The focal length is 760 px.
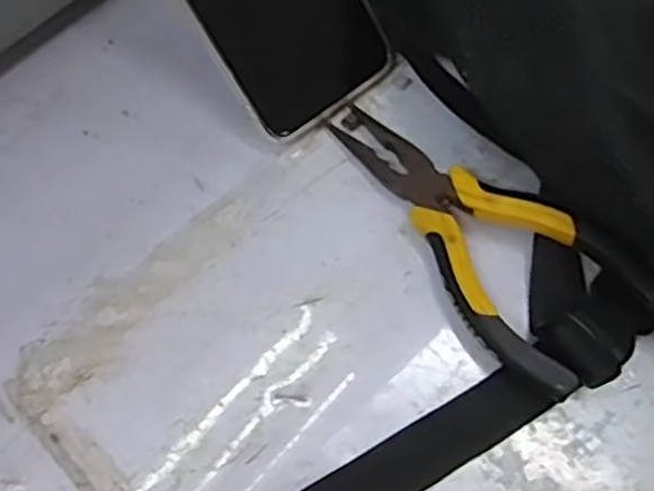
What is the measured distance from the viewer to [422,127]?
0.373 meters

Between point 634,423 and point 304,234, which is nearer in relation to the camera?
point 634,423

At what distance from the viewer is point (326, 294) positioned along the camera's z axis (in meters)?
0.335

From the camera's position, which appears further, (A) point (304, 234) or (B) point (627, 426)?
(A) point (304, 234)

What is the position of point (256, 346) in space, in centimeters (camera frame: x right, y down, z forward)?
(-3.0, 4.3, 32.5)

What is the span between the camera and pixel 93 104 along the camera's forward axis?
0.371 meters

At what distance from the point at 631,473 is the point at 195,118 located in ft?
0.801

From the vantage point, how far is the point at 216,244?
343 mm

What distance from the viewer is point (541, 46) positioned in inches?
12.13

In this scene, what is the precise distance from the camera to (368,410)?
313mm

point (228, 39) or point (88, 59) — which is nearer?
point (228, 39)

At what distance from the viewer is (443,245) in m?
0.327

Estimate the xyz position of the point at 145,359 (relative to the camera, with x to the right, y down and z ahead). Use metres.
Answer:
(-0.078, 0.049, 0.323)

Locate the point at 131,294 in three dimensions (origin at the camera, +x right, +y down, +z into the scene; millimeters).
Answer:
(-87, 22, 333)

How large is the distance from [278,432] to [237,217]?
0.100 meters

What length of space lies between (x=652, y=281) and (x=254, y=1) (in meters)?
0.204

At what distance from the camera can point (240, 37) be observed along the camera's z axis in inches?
13.41

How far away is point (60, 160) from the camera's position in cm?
35.8

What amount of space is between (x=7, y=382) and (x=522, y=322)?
8.73 inches

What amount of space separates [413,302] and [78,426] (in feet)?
0.495

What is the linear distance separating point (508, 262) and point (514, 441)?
7.7cm
